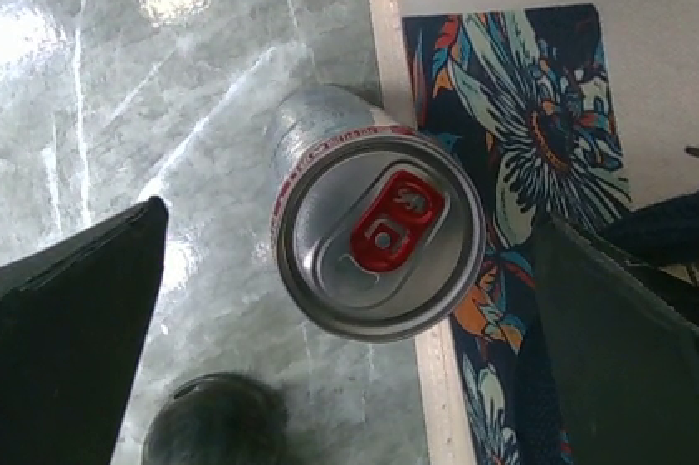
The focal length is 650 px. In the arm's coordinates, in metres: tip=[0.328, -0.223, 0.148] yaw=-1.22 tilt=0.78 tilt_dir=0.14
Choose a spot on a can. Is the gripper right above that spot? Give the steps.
Can: at (377, 215)
Going straight down, the gripper lands at: (347, 222)
Offset right in the image ≈ 0.008 m
Offset up in the image ≈ 0.001 m
Image right, in the arm's axes = (cos(yaw), sin(yaw)) = (cos(-1.22), sin(-1.22)) = (0.344, -0.939)
Image up, in the arm's axes = (-sin(yaw), cos(yaw)) = (0.939, 0.344)
Move = offset right · image right + offset up · image up = 0.008 · (0.344, -0.939) + 0.001 · (0.939, 0.344) = (0.004, -0.007) m
Target = tip + move = (0.328, -0.223) + (0.004, -0.007) = (0.332, -0.230) m
Length of the move = √(0.004² + (-0.007)²) = 0.008 m
Lined up (within 0.02 m)? 0.008 < 0.02, so yes
